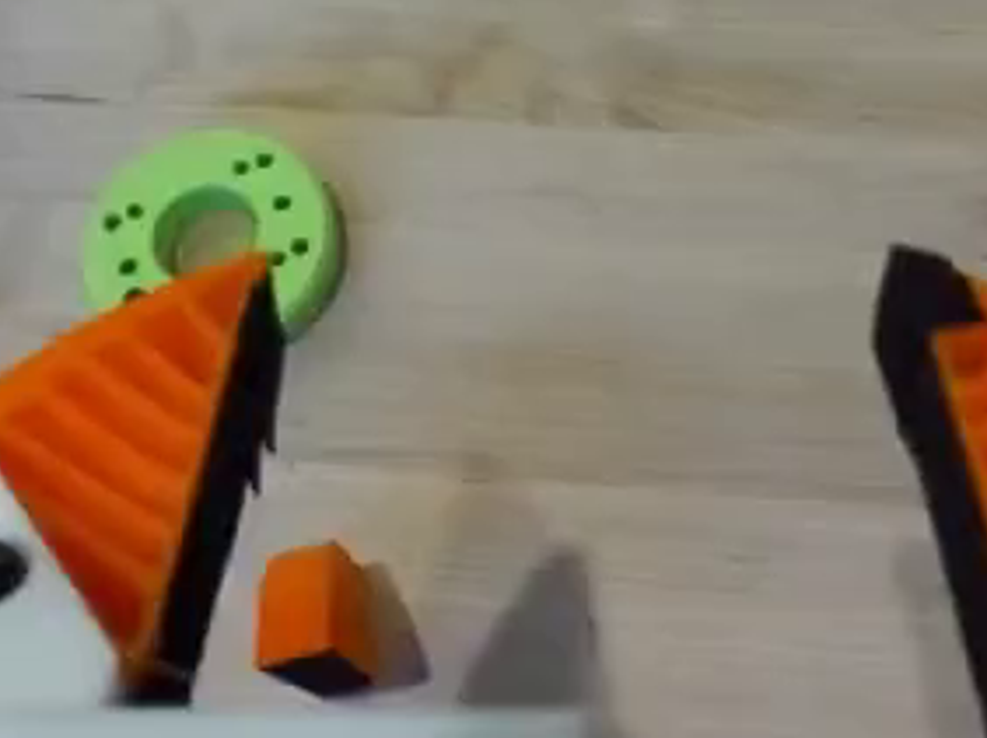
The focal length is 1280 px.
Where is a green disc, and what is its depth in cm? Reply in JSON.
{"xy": [215, 183], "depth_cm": 45.9}
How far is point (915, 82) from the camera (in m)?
0.489
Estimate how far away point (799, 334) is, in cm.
44.8
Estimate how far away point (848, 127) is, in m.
0.482
